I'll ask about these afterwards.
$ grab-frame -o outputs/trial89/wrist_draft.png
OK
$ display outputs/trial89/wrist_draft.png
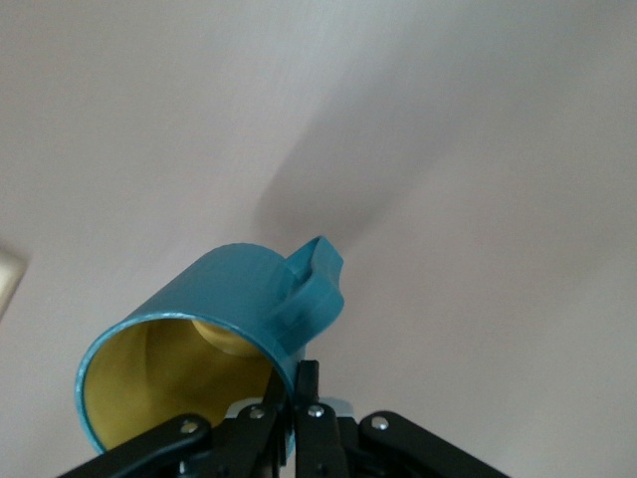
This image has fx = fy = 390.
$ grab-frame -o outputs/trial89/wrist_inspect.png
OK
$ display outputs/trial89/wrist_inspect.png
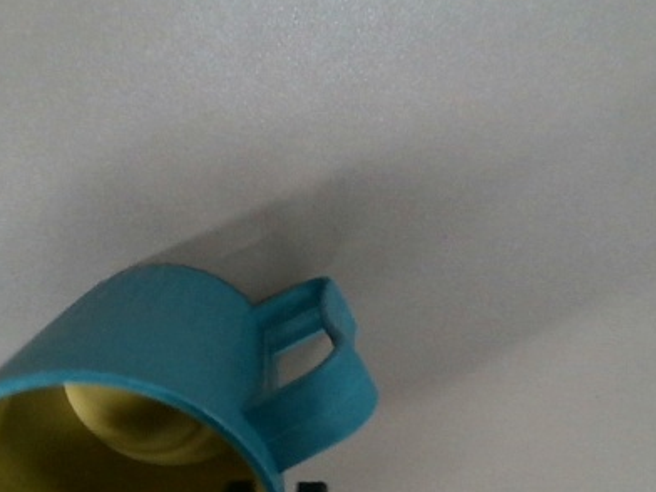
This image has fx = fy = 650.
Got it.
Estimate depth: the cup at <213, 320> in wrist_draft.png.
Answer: Roughly 0.121m.
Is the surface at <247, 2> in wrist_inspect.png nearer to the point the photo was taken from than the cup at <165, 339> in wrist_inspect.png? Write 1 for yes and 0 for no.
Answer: 0
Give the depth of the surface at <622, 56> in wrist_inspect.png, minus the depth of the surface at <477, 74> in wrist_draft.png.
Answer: -0.060m.
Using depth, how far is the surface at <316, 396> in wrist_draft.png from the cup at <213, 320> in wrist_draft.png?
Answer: Roughly 0.043m.
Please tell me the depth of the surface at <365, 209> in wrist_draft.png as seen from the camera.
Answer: Roughly 0.286m.
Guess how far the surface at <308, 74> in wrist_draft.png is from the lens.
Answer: Roughly 0.260m.
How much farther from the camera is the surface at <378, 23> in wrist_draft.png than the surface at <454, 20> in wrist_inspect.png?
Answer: 0.054m.
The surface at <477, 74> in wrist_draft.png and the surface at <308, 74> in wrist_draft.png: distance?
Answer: Roughly 0.116m.
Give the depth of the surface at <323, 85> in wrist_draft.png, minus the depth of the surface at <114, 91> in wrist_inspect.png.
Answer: 0.063m.
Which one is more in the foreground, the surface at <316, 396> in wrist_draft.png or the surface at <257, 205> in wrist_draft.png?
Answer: The surface at <316, 396> in wrist_draft.png.
